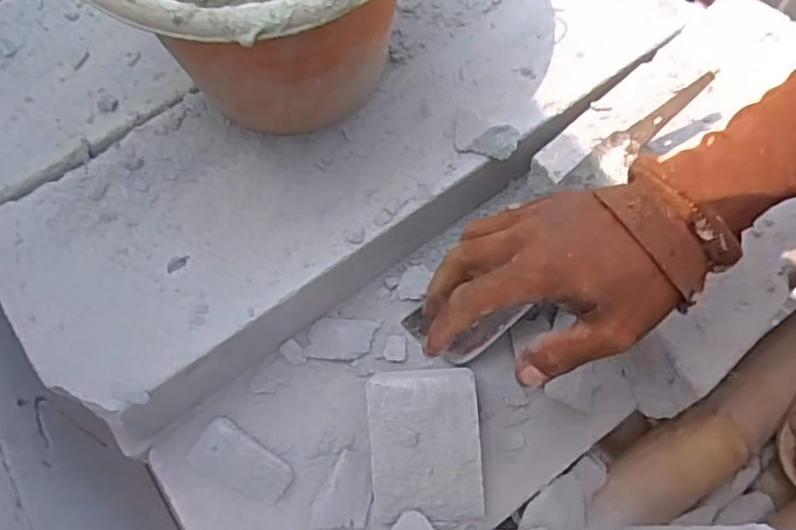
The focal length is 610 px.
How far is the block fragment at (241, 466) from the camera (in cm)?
43.9
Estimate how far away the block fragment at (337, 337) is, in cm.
47.6
